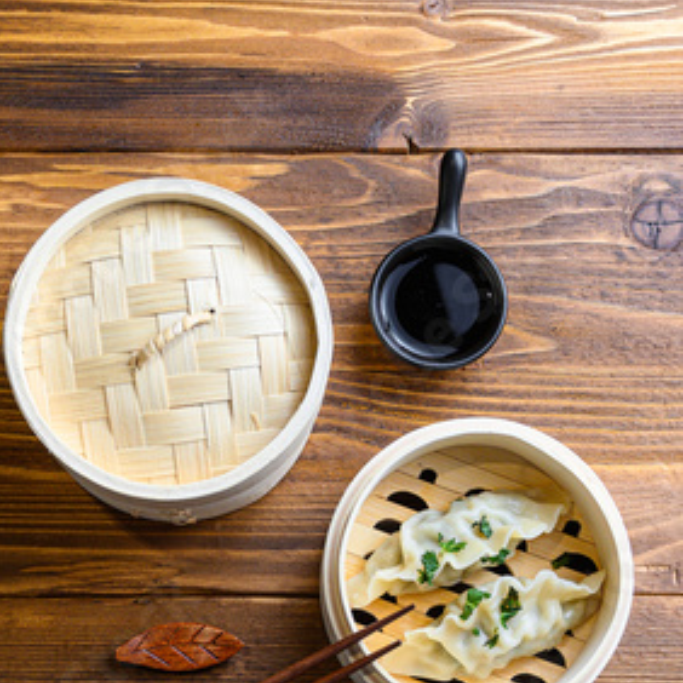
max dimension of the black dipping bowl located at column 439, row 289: 100 millimeters
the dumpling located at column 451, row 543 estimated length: 103 millimeters
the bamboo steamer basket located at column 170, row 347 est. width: 142 millimeters
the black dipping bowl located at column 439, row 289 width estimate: 60 millimeters
